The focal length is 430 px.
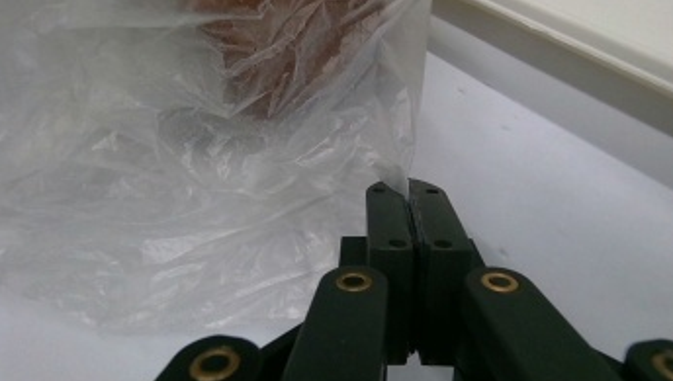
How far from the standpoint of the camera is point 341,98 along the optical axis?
0.144 m

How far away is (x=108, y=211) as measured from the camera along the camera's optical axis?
0.144m

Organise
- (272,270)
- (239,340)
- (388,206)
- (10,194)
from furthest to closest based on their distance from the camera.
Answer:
(10,194) > (272,270) > (388,206) > (239,340)

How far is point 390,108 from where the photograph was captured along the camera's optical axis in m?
0.137

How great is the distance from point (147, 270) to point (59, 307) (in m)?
0.027

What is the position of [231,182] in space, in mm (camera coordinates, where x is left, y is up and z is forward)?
(33, 2, 139)

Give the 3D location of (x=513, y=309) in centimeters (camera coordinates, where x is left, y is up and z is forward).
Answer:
(-2.7, -1.8, 6.2)

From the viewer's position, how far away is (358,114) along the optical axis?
0.139 meters

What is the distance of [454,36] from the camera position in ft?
0.540

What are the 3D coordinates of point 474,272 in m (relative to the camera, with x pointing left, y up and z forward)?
(-0.024, -0.014, 0.072)

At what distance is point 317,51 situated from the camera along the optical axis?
0.157 m

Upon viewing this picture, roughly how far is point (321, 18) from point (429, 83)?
4.8cm

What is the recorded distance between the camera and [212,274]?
119 mm

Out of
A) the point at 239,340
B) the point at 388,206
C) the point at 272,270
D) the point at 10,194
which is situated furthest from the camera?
the point at 10,194

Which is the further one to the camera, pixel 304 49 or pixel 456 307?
pixel 304 49

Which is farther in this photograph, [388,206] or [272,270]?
[272,270]

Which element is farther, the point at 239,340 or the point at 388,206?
the point at 388,206

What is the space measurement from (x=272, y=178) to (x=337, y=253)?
3.6 centimetres

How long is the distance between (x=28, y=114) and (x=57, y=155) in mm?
32

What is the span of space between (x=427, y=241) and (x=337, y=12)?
0.372ft

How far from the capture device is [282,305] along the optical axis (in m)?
0.109

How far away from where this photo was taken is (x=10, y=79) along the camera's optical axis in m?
0.193

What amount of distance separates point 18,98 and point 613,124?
228mm
